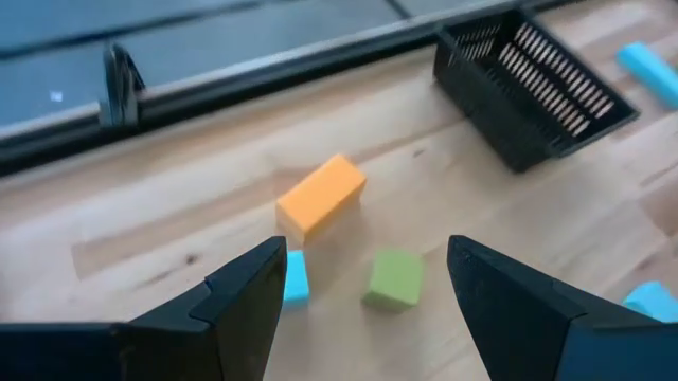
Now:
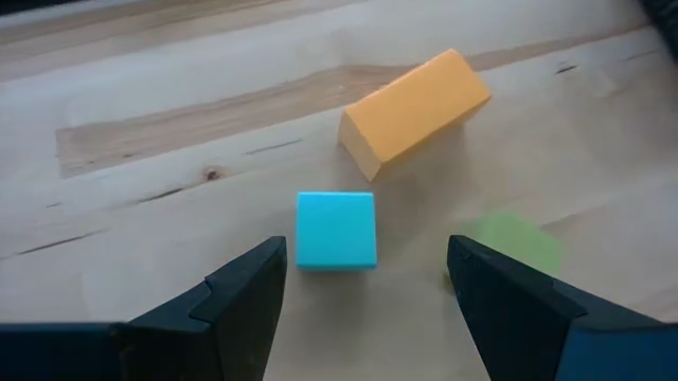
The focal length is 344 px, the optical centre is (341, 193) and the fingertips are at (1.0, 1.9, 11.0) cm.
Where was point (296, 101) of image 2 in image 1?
[243, 200]
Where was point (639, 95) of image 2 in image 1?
[467, 164]
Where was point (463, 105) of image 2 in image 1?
[350, 187]
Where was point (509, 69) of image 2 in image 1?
[380, 159]
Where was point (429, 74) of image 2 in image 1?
[326, 171]
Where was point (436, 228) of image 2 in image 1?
[351, 268]
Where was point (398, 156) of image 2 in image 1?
[316, 224]
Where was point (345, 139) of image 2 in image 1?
[281, 220]
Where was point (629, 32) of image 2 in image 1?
[455, 124]
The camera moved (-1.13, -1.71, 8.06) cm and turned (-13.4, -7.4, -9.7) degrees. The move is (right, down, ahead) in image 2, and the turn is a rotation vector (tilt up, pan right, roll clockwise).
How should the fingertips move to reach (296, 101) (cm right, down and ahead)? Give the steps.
Same point in image 1: (243, 200)
Lens distortion: small
With the camera's turn undone = (243, 200) rotated by (13.4, 7.4, 9.7) degrees = (295, 107)
Parallax in y = 107 − 101 = 6 px, too small to triangulate
Depth ≈ 17.2 cm
Right of the camera = (x − centre x) × depth ÷ focal length = (296 − 341) × 17.2 ÷ 344 = -2.2 cm
Down from the camera = (y − centre y) × depth ÷ focal length = (101 − 193) × 17.2 ÷ 344 = -4.6 cm
Offset = (right, down, depth) − fingertips = (-2.2, -4.6, 17.2) − (1.0, 1.9, 11.0) = (-3.2, -6.5, 6.2) cm
Between the fingers? no
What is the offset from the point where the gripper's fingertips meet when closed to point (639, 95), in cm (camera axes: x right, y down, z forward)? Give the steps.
Same point in image 1: (467, 164)
Lens distortion: small
With the camera's turn undone = (467, 164) rotated by (13.4, 7.4, 9.7) degrees = (538, 104)
Parallax in x = 538 − 639 = -101 px
Pixels from centre = 538 − 341 = 197 px
Depth = (focal length × move right − pixels from centre × move ahead) ÷ parallax = (344 × (-1.13) − 197 × 8.06) ÷ (-101) = (-388.72 − 1587.82) ÷ (-101) = -1976.54 ÷ (-101) = 19.6 cm
Right of the camera ≈ 17.2 cm
Down from the camera ≈ -5.7 cm
Offset = (right, down, depth) − fingertips = (17.2, -5.7, 19.6) − (1.0, 1.9, 11.0) = (16.2, -7.6, 8.6) cm
Between the fingers? no
